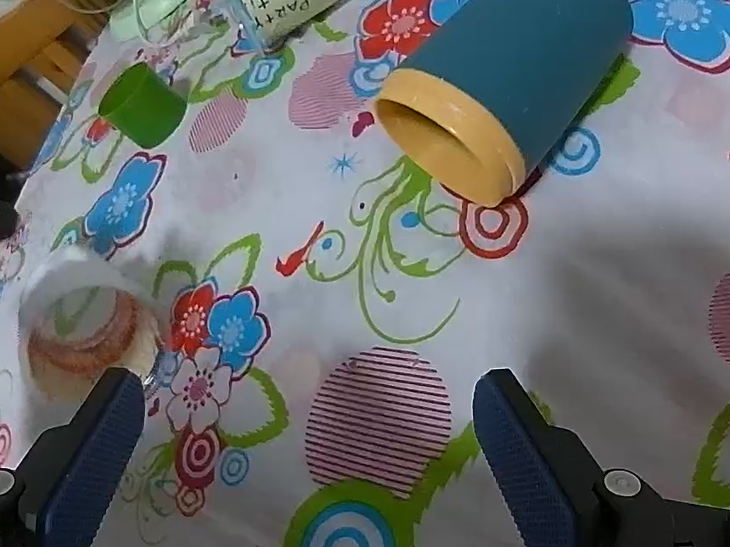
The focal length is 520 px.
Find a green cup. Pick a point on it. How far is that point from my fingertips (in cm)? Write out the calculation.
Where the fingertips would meet: pixel (311, 384), depth ≈ 12.9 cm
Green cup: pixel (139, 101), depth ≈ 34.9 cm
Ahead = object depth - fingertip depth = 34.9 - 12.9 = 22.0 cm
Right of the fingertips ≈ -12.0 cm
Down from the fingertips ≈ -13.6 cm
Straight-line distance = √(ahead² + right² + down²) = √(22.0² + (-12.0)² + (-13.6)²) = 28.5 cm
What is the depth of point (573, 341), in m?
0.158
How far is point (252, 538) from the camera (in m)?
0.183
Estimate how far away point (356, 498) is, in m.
0.172
